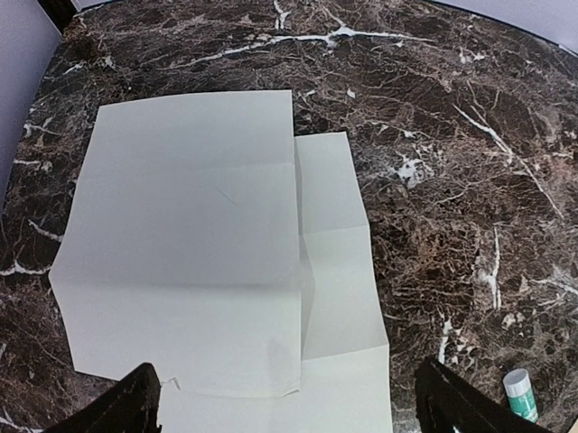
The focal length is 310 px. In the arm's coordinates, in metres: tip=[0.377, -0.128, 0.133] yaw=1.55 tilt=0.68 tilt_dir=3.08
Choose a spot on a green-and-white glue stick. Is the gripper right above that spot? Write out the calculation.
Green-and-white glue stick: at (517, 381)
Where the gripper would land: (282, 339)
Error right in the image ~ 0.192 m
Error up in the image ~ -0.058 m
Image right, in the arm's axes = (cos(yaw), sin(yaw)) = (cos(1.55), sin(1.55)) = (0.021, 1.000)
Image up, in the arm's axes = (-sin(yaw), cos(yaw)) = (-1.000, 0.021)
Move = error right * image right + error up * image up = 0.192 * (0.021, 1.000) + (-0.058) * (-1.000, 0.021) = (0.062, 0.191) m
Goal = tip + move = (0.377, -0.128) + (0.062, 0.191) = (0.439, 0.063) m
Distance to move = sqrt(0.062**2 + 0.191**2) = 0.201 m
Lined up (within 0.02 m)? 0.201 >= 0.02, so no
